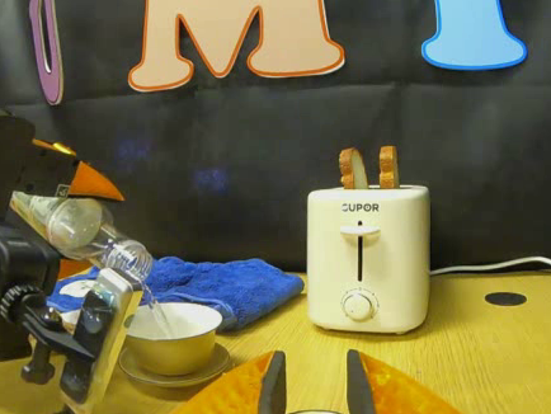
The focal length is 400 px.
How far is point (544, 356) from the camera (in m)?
0.308
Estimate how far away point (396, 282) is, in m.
0.391
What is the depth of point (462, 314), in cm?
45.6
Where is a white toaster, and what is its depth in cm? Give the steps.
Pixel: (367, 222)
Edge pixels: (306, 259), (428, 259)
Size in the image = 428 − 306 = 122 px
True size ≈ 13.0 cm
Depth = focal length × true size ÷ size in the image = 400 × 13.0 ÷ 122 = 42.6 cm
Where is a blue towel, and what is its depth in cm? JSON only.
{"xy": [244, 286], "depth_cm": 46.8}
